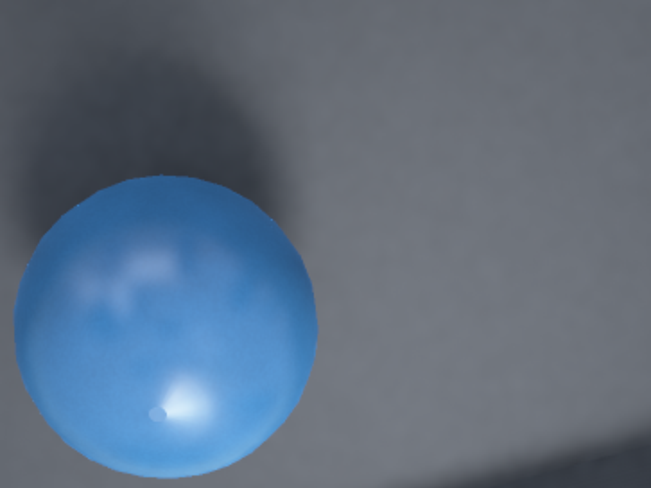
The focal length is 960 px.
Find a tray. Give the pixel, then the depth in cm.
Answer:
[390, 69], 22.5 cm

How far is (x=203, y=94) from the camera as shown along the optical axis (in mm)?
224

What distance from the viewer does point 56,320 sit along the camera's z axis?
0.599 feet

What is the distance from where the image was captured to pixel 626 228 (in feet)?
0.81

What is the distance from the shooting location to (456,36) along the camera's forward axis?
223 millimetres

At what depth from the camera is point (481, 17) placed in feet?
0.73

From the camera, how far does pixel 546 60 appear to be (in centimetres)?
22.7

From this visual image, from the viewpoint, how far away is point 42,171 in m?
0.23

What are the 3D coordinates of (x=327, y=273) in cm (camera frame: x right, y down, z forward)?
(0.0, 0.8, 24.6)

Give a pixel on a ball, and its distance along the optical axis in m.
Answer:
[165,327], 0.178 m

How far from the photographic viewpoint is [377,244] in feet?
0.80
